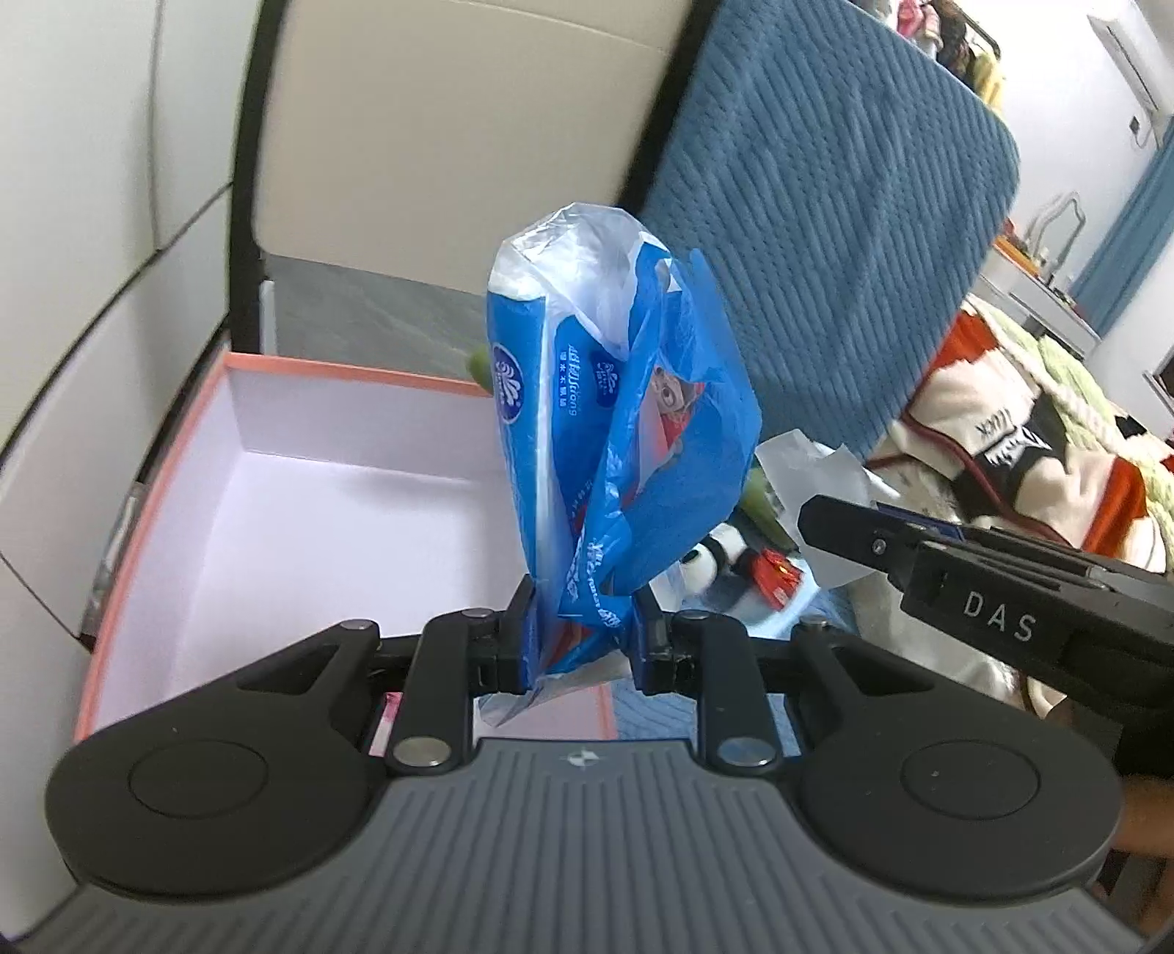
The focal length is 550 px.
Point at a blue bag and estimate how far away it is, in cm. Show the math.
Pixel: (629, 415)
Edges: (504, 449), (760, 421)
Size in the image = sqrt((760 - 504)**2 + (449 - 421)**2) = 258 px
Physical size ~ 5.9 cm
Distance = focal length * physical size / size in the image = 550 * 5.9 / 258 = 12.6 cm
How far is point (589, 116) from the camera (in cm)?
34.7
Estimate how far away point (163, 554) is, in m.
0.302
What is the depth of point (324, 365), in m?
0.419
